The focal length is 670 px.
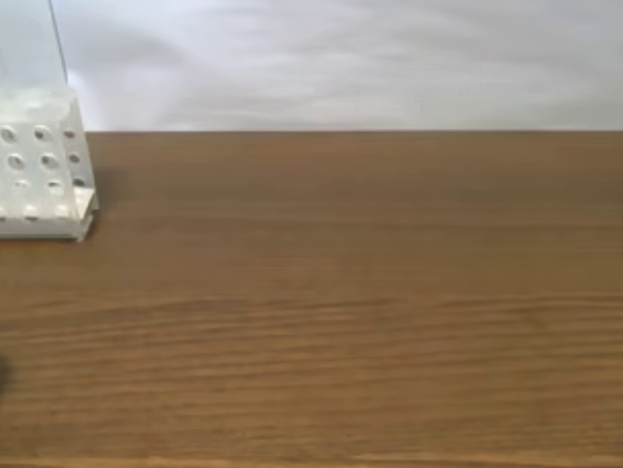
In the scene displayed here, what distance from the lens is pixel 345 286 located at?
422 millimetres

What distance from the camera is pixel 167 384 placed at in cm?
34.6

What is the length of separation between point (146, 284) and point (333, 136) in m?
0.260

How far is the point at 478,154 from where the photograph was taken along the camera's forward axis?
22.99 inches

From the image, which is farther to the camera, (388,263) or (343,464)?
(388,263)

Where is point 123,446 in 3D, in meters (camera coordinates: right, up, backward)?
(-0.089, -0.101, -0.311)

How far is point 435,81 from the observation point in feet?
1.988

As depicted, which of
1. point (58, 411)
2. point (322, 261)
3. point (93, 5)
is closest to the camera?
point (58, 411)

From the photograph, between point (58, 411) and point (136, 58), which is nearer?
point (58, 411)

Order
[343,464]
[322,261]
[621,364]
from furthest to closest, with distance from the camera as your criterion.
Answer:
1. [322,261]
2. [621,364]
3. [343,464]

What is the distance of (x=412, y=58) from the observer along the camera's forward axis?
0.596 meters

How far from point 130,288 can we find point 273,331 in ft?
0.330

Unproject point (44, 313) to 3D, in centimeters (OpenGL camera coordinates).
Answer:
(-15.9, -4.7, -39.6)

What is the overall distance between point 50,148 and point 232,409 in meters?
0.218

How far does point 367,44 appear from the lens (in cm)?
58.9

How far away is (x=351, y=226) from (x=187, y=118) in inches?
8.75

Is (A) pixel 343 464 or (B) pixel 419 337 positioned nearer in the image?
(A) pixel 343 464

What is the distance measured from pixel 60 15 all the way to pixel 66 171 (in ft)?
0.649

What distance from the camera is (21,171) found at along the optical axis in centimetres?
44.3

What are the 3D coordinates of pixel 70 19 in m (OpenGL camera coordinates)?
(-0.203, 0.180, -0.574)

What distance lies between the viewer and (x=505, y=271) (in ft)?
1.430

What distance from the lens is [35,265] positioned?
439mm

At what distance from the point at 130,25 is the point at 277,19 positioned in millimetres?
125
